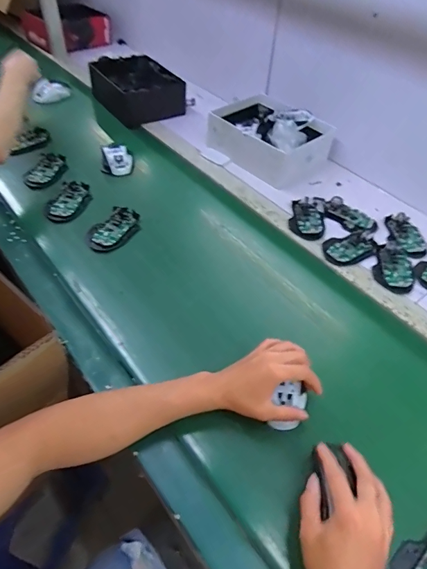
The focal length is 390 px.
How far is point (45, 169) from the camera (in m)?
0.836
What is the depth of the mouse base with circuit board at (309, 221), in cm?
79.4
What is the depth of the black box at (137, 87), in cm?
107.1
